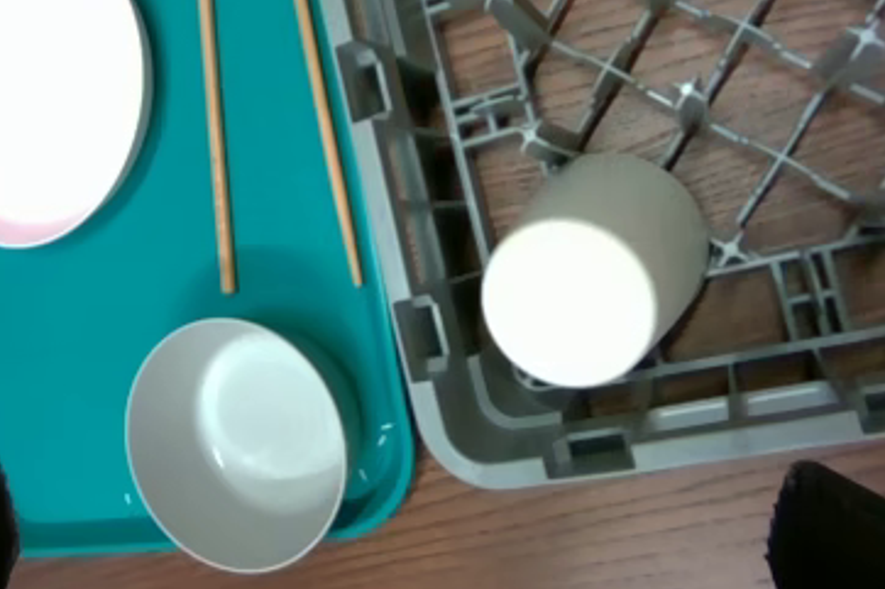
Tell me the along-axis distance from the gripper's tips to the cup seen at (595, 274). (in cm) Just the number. 14.4
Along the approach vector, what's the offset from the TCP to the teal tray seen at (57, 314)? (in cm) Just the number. 32.9
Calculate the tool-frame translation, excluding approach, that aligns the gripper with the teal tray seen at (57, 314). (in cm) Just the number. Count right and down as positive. -19.9, 17.9
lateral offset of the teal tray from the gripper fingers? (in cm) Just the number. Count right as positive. -19.9
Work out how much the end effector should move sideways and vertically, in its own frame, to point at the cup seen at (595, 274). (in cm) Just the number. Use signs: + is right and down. 6.3, 4.9
